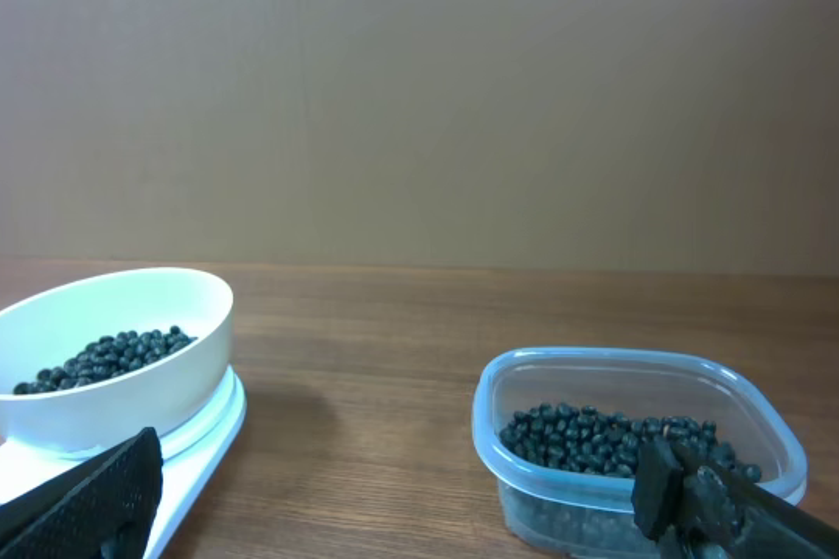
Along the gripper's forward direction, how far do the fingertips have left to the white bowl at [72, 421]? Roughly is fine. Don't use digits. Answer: Fourteen centimetres.
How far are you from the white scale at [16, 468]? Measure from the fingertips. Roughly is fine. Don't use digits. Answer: Thirty-five centimetres.
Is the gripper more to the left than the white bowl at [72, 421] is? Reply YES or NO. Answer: NO.
